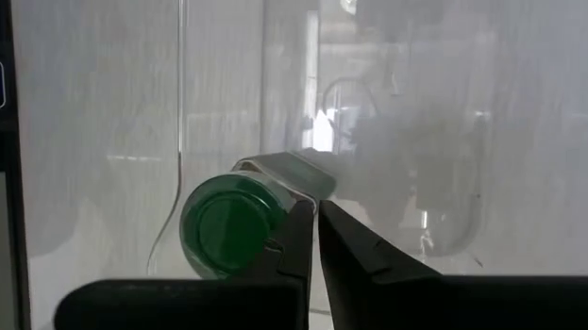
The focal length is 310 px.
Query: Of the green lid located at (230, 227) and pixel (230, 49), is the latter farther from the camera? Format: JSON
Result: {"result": true}
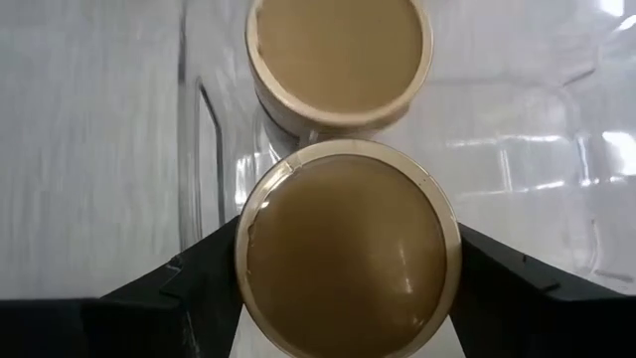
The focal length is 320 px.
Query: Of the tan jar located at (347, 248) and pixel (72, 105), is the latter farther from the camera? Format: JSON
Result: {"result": true}
